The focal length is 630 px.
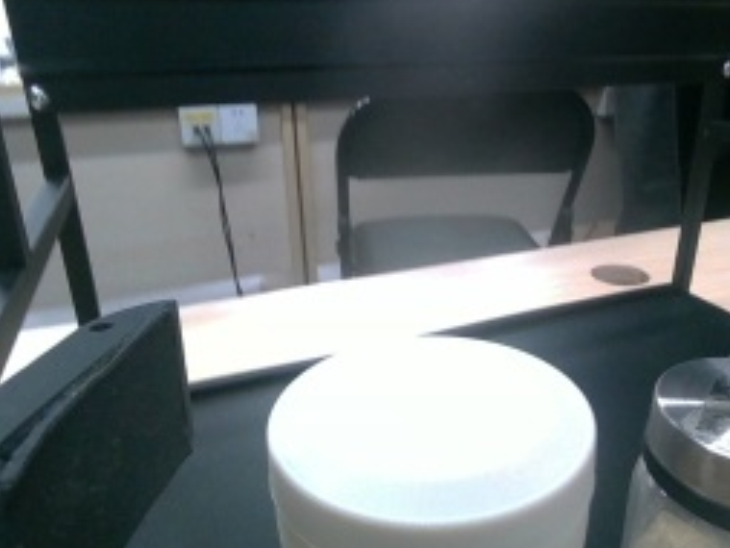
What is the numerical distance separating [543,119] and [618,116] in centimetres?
62.5

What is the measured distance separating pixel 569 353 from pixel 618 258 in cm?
24.2

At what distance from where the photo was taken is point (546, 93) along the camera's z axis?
1.141 meters

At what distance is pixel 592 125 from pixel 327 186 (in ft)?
2.598

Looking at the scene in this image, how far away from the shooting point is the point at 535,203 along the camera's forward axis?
2.004 m

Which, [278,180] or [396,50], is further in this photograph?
[278,180]

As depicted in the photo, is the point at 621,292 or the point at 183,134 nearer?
the point at 621,292

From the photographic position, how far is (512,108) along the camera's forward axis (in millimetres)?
1152

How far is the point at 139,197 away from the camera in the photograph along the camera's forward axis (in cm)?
161.6

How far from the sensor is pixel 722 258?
2.053 feet

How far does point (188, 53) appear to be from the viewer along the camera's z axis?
312 mm

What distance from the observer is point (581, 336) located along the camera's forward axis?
0.450 meters

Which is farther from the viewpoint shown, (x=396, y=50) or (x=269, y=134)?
(x=269, y=134)

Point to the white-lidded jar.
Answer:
[434,488]

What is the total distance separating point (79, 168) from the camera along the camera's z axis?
1.553 meters

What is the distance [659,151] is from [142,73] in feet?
5.103

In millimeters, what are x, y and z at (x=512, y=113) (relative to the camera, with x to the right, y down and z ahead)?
(278, -301, 1160)

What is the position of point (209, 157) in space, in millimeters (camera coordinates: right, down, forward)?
(-392, -298, 1649)
